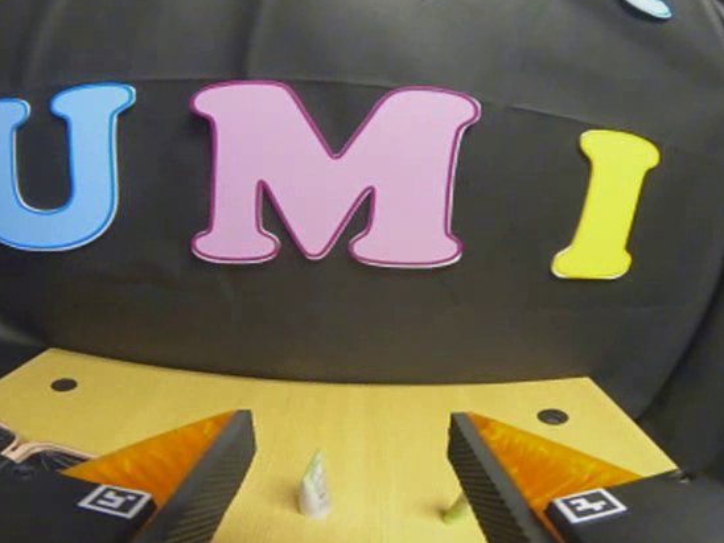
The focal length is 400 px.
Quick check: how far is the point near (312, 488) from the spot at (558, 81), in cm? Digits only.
67.0
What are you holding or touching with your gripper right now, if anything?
My gripper is open and doesn't appear to be holding anything.
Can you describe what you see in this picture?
Two gripper fingers with orange inserts and black-and-white markers reach over a light wooden table holding a couple of small pale pointed objects, with a blue U, a pink M and a yellow I on a dark cloth behind it.
